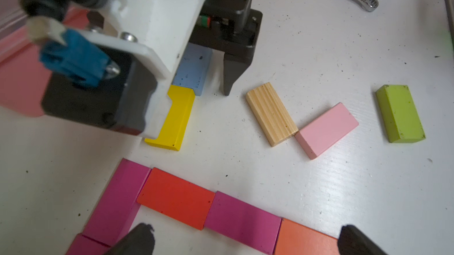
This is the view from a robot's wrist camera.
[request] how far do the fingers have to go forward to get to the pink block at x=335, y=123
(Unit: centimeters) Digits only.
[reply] 11.2
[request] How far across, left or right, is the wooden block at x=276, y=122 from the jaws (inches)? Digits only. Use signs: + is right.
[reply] 1.1
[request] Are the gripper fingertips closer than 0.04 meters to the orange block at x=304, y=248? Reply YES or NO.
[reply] NO
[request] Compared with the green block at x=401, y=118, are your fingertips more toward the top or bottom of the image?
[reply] bottom
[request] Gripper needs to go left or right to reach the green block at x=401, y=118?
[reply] right
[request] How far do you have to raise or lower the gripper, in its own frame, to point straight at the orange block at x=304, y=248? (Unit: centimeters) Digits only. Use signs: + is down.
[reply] 6.8
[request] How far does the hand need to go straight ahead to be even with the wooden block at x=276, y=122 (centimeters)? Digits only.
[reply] 11.0
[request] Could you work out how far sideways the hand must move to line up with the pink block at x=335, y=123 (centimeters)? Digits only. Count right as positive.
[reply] 8.9
